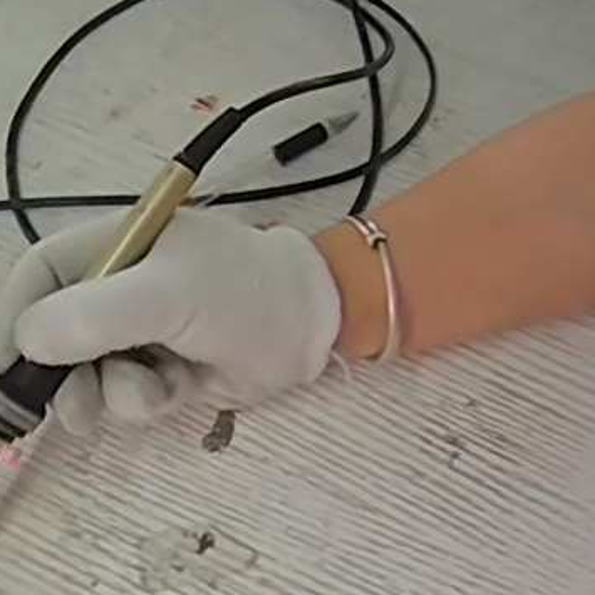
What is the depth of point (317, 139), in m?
0.46
